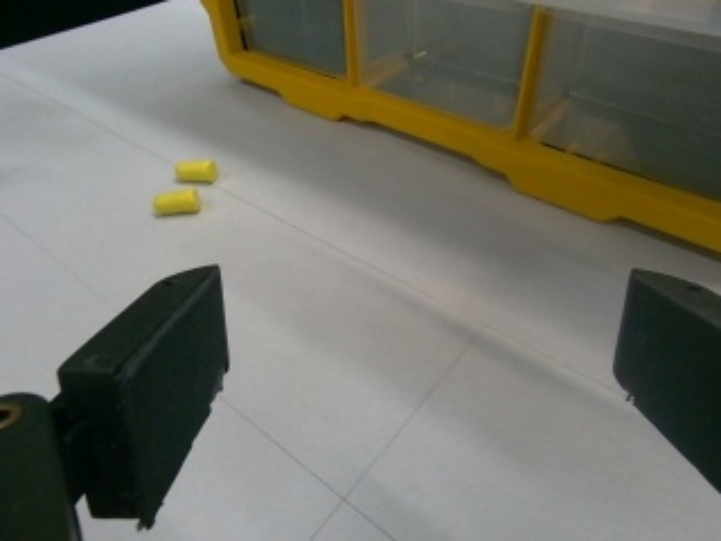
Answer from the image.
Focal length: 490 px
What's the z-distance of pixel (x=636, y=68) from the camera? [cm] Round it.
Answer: Close to 22 cm.
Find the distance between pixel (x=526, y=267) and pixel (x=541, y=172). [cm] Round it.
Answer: Estimated: 6 cm.
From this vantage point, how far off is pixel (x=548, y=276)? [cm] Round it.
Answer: 23 cm, roughly.
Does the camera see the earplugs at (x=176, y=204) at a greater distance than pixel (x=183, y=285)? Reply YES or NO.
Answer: YES.
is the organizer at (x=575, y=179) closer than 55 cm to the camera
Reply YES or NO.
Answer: YES.
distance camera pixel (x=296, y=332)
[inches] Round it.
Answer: 8 in from the camera.
